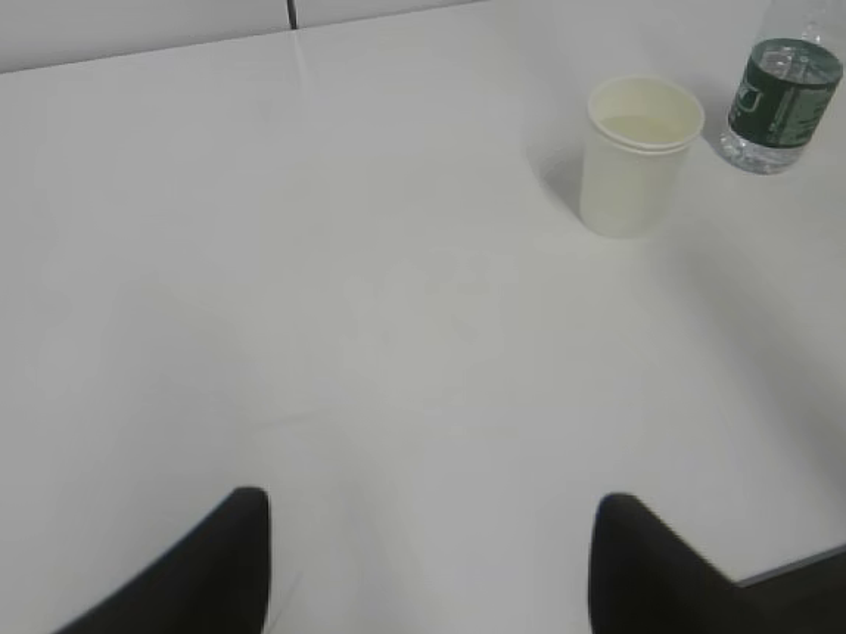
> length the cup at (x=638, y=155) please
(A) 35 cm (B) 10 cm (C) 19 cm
B
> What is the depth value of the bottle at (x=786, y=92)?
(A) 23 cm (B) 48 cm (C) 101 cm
B
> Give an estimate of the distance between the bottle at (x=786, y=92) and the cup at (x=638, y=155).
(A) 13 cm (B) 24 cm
A
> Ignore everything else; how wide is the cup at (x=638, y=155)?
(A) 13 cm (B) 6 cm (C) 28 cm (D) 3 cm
B
